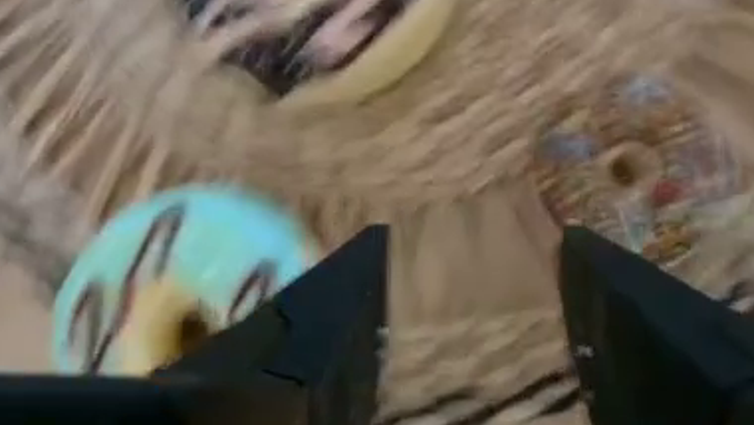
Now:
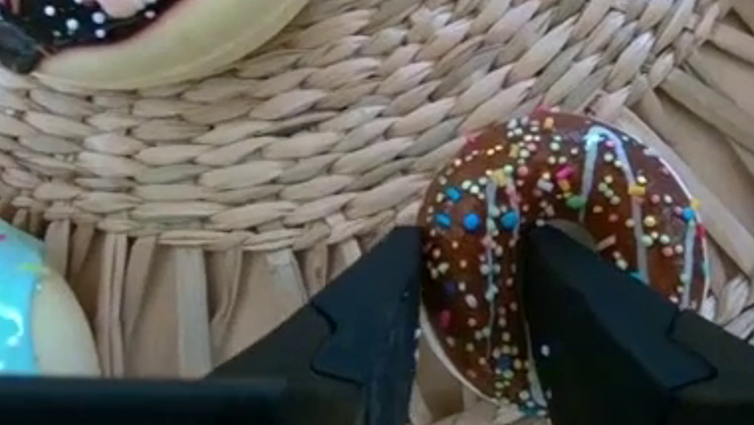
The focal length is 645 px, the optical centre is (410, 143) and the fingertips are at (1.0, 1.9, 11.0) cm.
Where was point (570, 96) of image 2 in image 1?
[625, 70]
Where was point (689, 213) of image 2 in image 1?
[718, 135]
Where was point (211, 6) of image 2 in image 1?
[381, 50]
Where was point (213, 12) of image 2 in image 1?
[383, 54]
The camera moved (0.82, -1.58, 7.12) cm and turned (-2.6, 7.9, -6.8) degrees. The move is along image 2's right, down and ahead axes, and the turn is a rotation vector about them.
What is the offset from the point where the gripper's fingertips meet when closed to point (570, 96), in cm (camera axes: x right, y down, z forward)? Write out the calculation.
In image 1: (625, 70)
Lens distortion: small
With the camera's turn undone = (625, 70) rotated by (2.6, -7.9, 6.8) degrees = (539, 63)
Shift in y = 63 - 96 = -33 px
Pixels from centre = 63 - 143 = -80 px
Depth = (focal length · move down - pixels from centre · move ahead) / shift = (645 · (-1.58) - (-80) · 7.12) / (-33) = (-1019.1 - (-569.6)) / (-33) = -449.5 / (-33) = 13.6 cm
Right of the camera = (x - centre x) · depth / focal length = (570 - 410) · 13.6 / 645 = 3.4 cm
Down from the camera = (y - centre y) · depth / focal length = (96 - 143) · 13.6 / 645 = -1.0 cm
From the fingertips = (right, down, depth) - fingertips = (3.4, -1.0, 13.6) - (1.0, 1.9, 11.0) = (2.4, -2.9, 2.6) cm
If I closed now, would that point be between the fingertips? no
